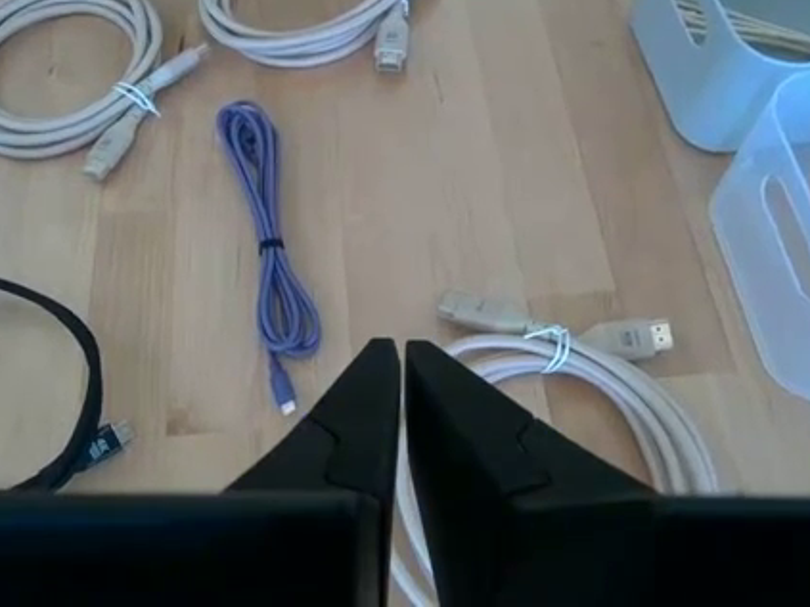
The sideways correction needed to align the end effector with the white bin seen at x=801, y=207 is 0.182 m right.
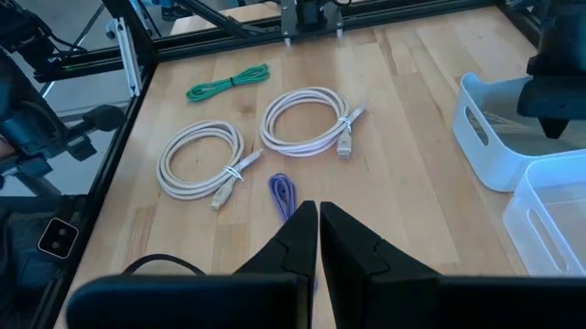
The sideways correction needed to align the end effector with the white bin seen at x=544, y=217 is 0.214 m right.
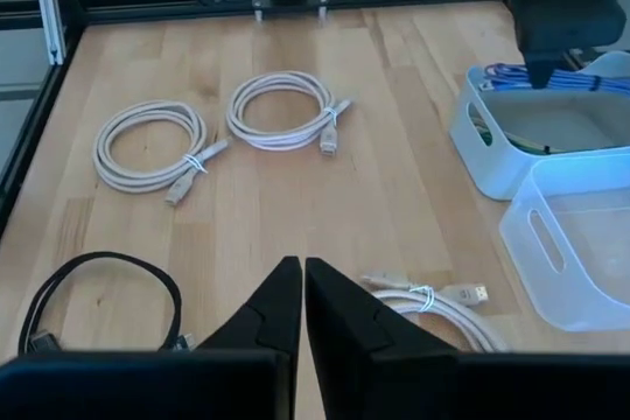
The sideways correction needed to align the end effector with the white bin seen at x=572, y=222 is 0.305 m right.
